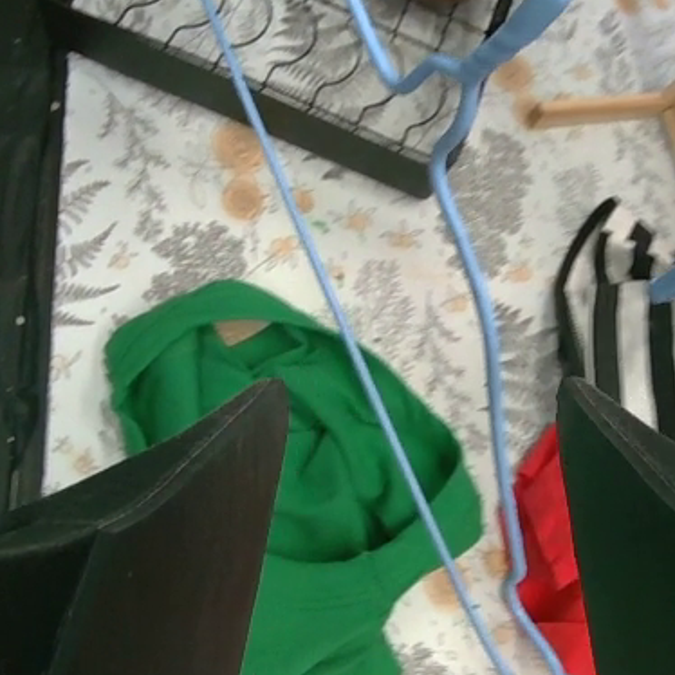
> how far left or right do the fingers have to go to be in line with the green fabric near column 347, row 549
Left 44 millimeters
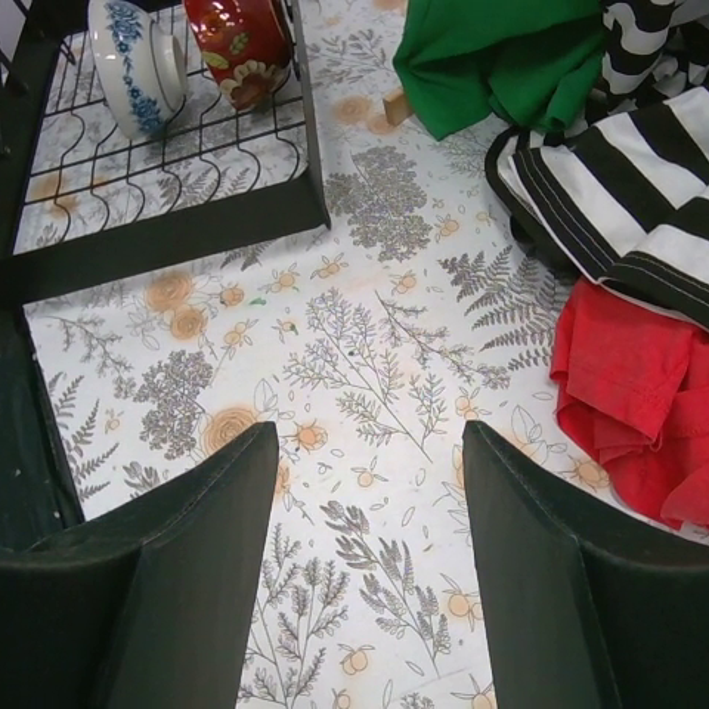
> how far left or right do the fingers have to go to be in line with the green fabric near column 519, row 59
Right 110 millimeters
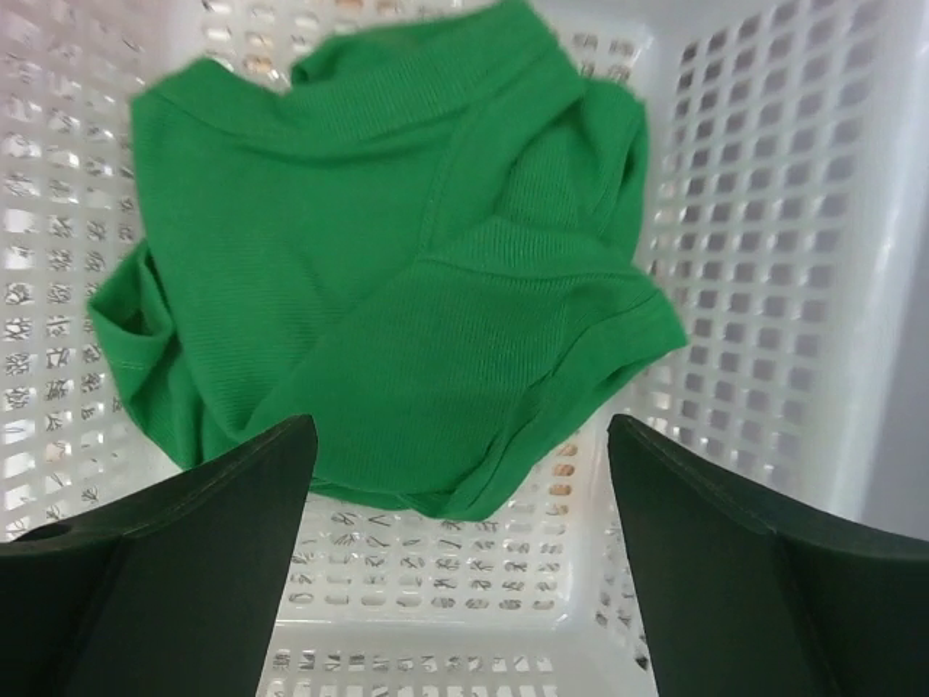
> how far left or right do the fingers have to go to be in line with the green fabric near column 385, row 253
Left 26 millimeters
